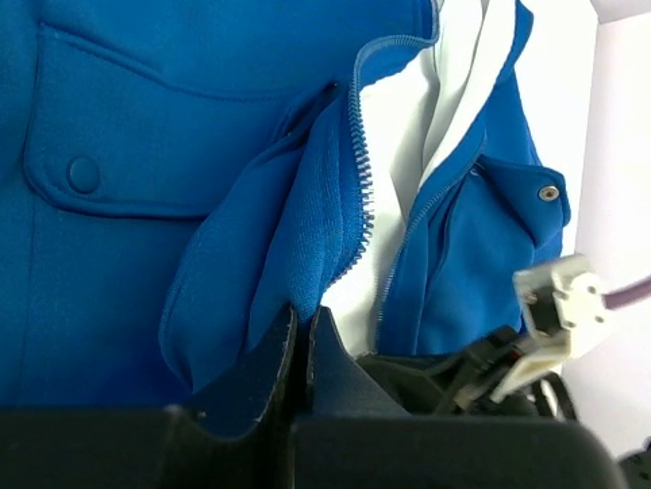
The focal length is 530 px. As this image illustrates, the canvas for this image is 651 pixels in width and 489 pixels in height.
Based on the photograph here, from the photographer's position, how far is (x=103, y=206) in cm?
21.1

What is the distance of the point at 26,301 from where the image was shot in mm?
193

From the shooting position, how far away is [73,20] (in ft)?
0.671

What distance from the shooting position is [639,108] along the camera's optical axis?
77.0 cm

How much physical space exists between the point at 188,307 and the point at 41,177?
0.084 metres

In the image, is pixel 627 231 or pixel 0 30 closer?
pixel 0 30

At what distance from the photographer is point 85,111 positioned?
0.685ft

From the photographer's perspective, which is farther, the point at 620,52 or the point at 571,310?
the point at 620,52

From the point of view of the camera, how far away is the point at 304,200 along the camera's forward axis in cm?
15.5

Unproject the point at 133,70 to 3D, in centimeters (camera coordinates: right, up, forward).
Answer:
(-8.0, 7.3, 22.2)

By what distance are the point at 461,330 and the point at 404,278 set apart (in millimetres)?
66

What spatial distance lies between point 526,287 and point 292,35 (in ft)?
0.570

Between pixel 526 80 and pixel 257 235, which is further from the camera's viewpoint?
pixel 526 80

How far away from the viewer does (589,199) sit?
0.793 meters

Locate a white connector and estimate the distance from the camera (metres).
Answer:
(561,303), 0.244 metres

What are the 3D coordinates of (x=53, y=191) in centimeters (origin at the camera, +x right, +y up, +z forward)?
(-10.2, 2.0, 19.9)

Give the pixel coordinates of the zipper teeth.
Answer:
(365,183)

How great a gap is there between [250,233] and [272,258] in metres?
0.021

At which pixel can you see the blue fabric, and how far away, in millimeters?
(170, 60), 234 millimeters

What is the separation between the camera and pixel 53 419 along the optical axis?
3.3 centimetres
